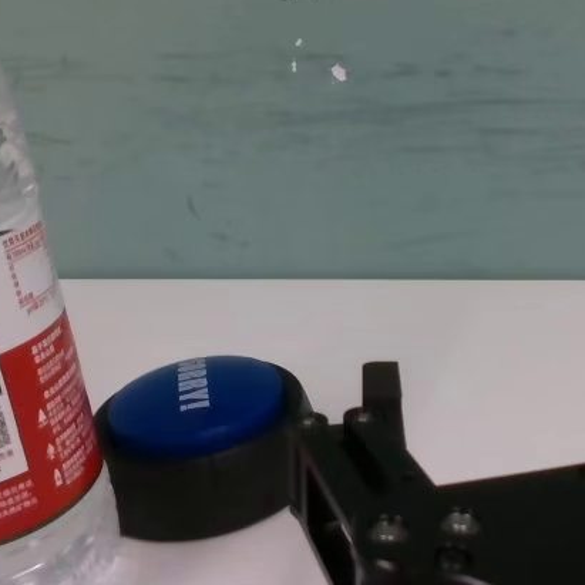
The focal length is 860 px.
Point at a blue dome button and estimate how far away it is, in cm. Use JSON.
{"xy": [192, 407], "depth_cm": 30.5}
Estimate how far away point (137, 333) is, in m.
0.479
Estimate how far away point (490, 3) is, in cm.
45.3
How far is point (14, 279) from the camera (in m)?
0.233
